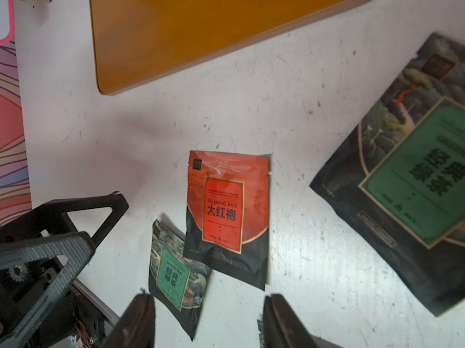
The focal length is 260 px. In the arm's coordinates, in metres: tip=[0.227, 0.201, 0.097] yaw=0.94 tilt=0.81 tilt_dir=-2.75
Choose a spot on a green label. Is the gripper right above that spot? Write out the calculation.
Green label: pixel (457, 160)
Going straight down, the gripper lands at: (309, 241)
Gap right in the image ≈ 0.064 m
Gap up in the image ≈ 0.051 m
Image right, in the arm's axes = (cos(yaw), sin(yaw)) = (cos(0.94), sin(0.94)) = (0.590, 0.808)
Image up, in the arm's axes = (-sin(yaw), cos(yaw)) = (-0.808, 0.590)
Move = gap right · image right + gap up · image up = 0.064 · (0.590, 0.808) + 0.051 · (-0.808, 0.590) = (-0.003, 0.082) m
Target = tip + move = (0.227, 0.201) + (-0.003, 0.082) = (0.224, 0.283) m
Distance to move = √((-0.003)² + 0.082²) = 0.082 m
Lined up (within 0.02 m)? 0.082 ≥ 0.02, so no
